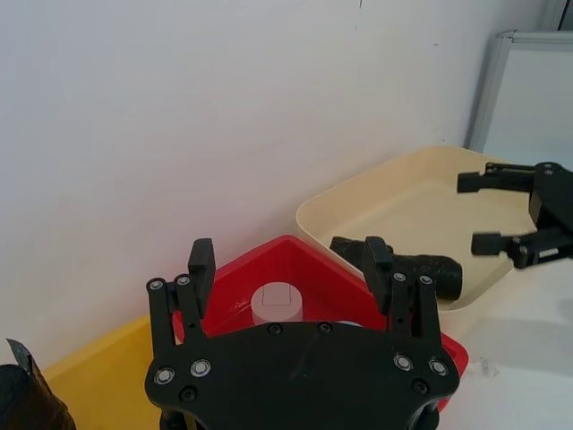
Question: Tell me how far into the scene the surface at [81, 107] sits, measured from the camera. Report lengths in centimetres.
Answer: 28.7

Question: Which lies at the greater depth: the surface at [140, 29] or the surface at [361, 350]?
Answer: surface at [140, 29]

Question: how far is the surface at [140, 29] from the surface at [533, 38] in real life
Report lengths in centimetres.
Answer: 74.5

Question: How far is the surface at [28, 306] from me, looking through this camera in centimetres?
Answer: 31.2

Question: What distance separates the surface at [301, 71] from the camera in centimetres?
Answer: 42.7

Question: depth of the surface at [533, 38]
Report lengths in centimetres.
Answer: 68.3

Question: How far does the surface at [407, 123] sit from the surface at [361, 350] in centimetres?
Answer: 60.1

Question: Find the depth of the surface at [407, 123]. Report lengths in centimetres.
Answer: 63.5

